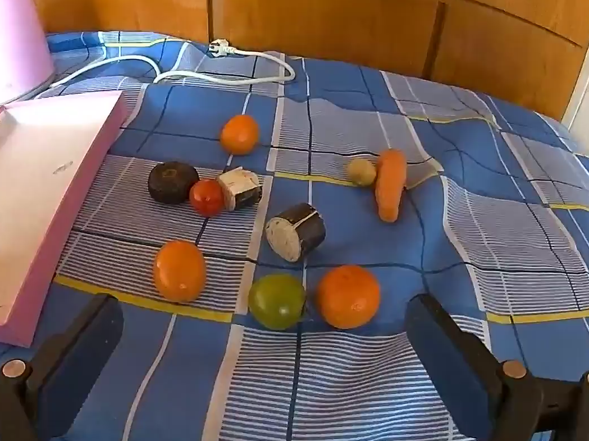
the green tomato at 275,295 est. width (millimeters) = 32
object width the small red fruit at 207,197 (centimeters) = 3
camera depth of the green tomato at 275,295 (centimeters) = 19
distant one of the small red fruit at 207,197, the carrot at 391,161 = carrot
